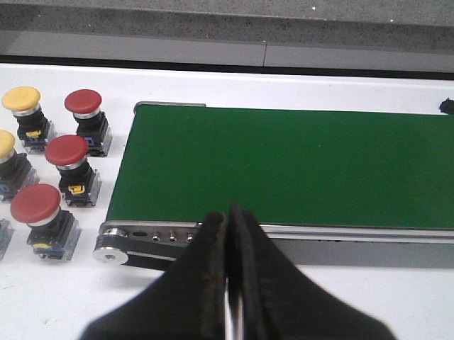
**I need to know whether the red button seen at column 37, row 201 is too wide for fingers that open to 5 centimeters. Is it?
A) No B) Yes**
A)

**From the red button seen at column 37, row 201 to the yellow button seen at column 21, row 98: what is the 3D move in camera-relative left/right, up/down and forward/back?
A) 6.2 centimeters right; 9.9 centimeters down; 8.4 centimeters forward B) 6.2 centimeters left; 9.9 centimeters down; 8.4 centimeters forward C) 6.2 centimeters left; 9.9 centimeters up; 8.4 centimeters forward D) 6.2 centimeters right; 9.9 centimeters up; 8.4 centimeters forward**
C)

